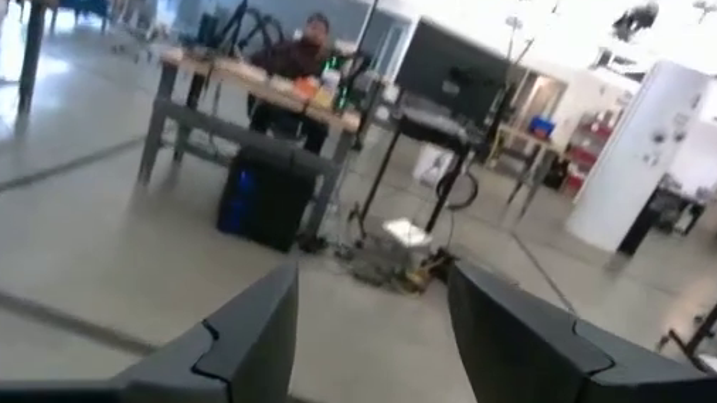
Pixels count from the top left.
pixel <345, 222>/pixel <696, 142> farther from lens ... pixel <696, 142>
pixel <524, 223> camera range (cm) ... 545
distance from camera to pixel <502, 355> (cm) ... 9
distance from camera to pixel <57, 48> (cm) ... 485
point-to-point distance pixel <696, 142>–pixel <551, 84> (cm) ... 175
pixel <551, 84> z distance from camera (cm) ... 586
